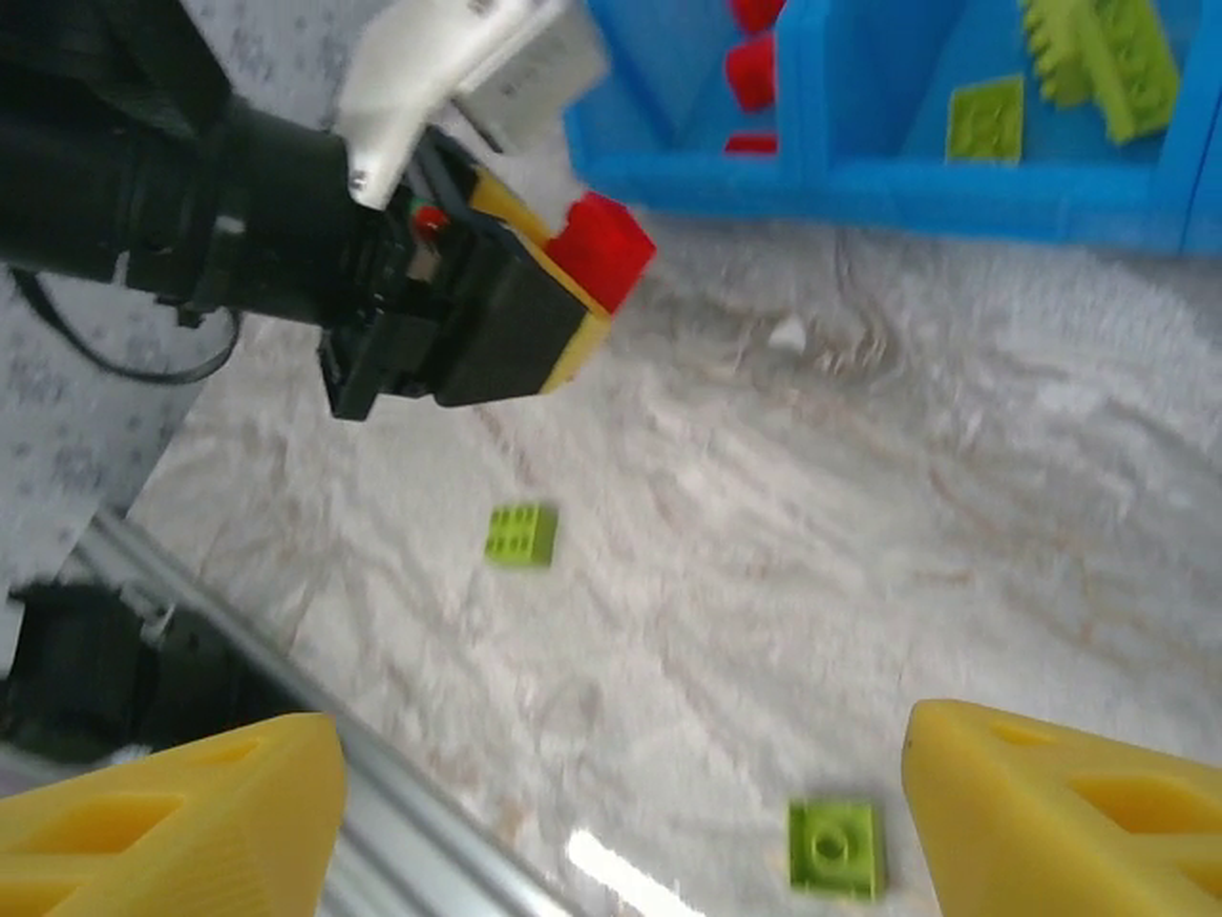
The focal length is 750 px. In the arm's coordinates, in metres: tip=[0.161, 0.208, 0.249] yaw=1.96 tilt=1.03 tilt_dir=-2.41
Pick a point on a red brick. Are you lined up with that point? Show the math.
Red brick: pixel (602, 239)
Going straight down, the gripper lands at: (933, 814)
Offset right in the picture ≈ -0.051 m
Offset up in the picture ≈ 0.181 m
Picture right, in the arm's axes = (cos(yaw), sin(yaw)) = (cos(1.96), sin(1.96)) = (-0.379, 0.925)
Picture up, in the arm's axes = (-sin(yaw), cos(yaw)) = (-0.925, -0.379)
Move = offset right * picture right + offset up * picture up = -0.051 * (-0.379, 0.925) + 0.181 * (-0.925, -0.379) = (-0.148, -0.116) m
New position = tip + move = (0.161, 0.208) + (-0.148, -0.116) = (0.013, 0.092) m
Length of the move = sqrt((-0.148)^2 + (-0.116)^2) = 0.188 m
Lined up (within 0.02 m)? 0.188 >= 0.02, so no
